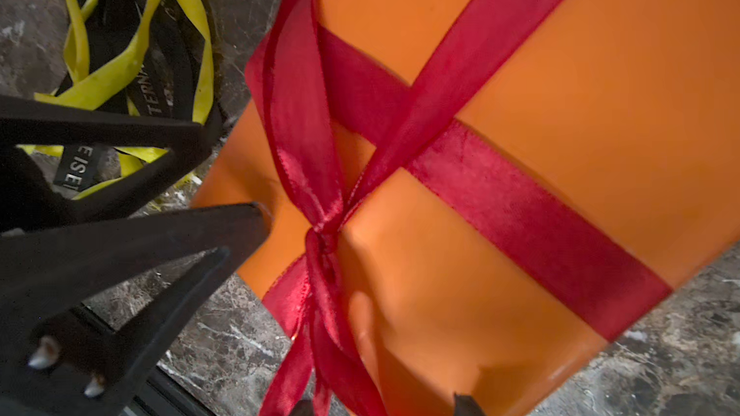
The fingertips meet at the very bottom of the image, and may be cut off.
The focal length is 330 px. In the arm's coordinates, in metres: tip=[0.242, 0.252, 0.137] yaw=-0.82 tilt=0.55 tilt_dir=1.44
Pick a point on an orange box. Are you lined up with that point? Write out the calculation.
Orange box: at (670, 104)
Spot straight below the gripper: (400, 391)
Error right in the picture ≈ 0.067 m
Error up in the picture ≈ 0.079 m
Picture right, in the arm's axes = (cos(yaw), sin(yaw)) = (cos(-0.82), sin(-0.82)) = (0.682, -0.731)
Picture up, in the arm's axes = (-sin(yaw), cos(yaw)) = (0.731, 0.682)
Move = error right × picture right + error up × picture up = 0.067 × (0.682, -0.731) + 0.079 × (0.731, 0.682) = (0.103, 0.005) m
Target = tip + move = (0.242, 0.252) + (0.103, 0.005) = (0.345, 0.257) m
Length of the move = √(0.103² + 0.005²) = 0.103 m
Lined up (within 0.02 m)? 0.103 ≥ 0.02, so no
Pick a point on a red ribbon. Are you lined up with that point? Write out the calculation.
Red ribbon: at (305, 66)
Spot straight below the gripper: (400, 391)
Error right in the picture ≈ -0.030 m
Error up in the picture ≈ 0.098 m
Picture right, in the arm's axes = (cos(yaw), sin(yaw)) = (cos(-0.82), sin(-0.82)) = (0.682, -0.731)
Picture up, in the arm's axes = (-sin(yaw), cos(yaw)) = (0.731, 0.682)
Move = error right × picture right + error up × picture up = -0.030 × (0.682, -0.731) + 0.098 × (0.731, 0.682) = (0.051, 0.089) m
Target = tip + move = (0.242, 0.252) + (0.051, 0.089) = (0.293, 0.341) m
Length of the move = √(0.051² + 0.089²) = 0.103 m
Lined up (within 0.02 m)? 0.103 ≥ 0.02, so no
